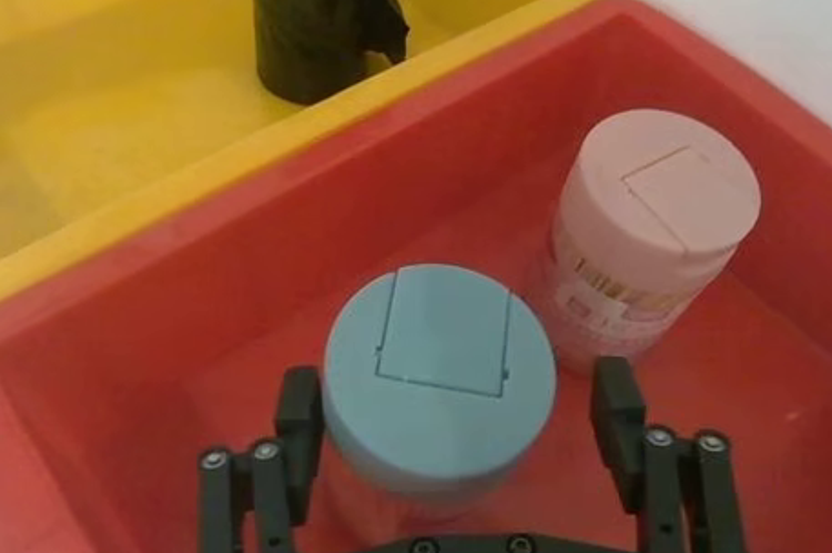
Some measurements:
Query: Width across the pink lidded jar at (652,231), please.
(1) 127 millimetres
(2) 46 millimetres
(3) 211 millimetres
(4) 77 millimetres
Result: 2
Query: I need to know which of the grey-blue lidded jar at (436,386) and the pink lidded jar at (652,231) is farther from the camera.
(1) the grey-blue lidded jar
(2) the pink lidded jar
Result: 2
Query: real length of the pink lidded jar at (652,231)?
(1) 50 millimetres
(2) 76 millimetres
Result: 2
Query: Estimate how far the grey-blue lidded jar at (436,386) lies from the pink lidded jar at (652,231) in the physical scene.
(1) 108 millimetres
(2) 171 millimetres
(3) 68 millimetres
(4) 43 millimetres
Result: 3
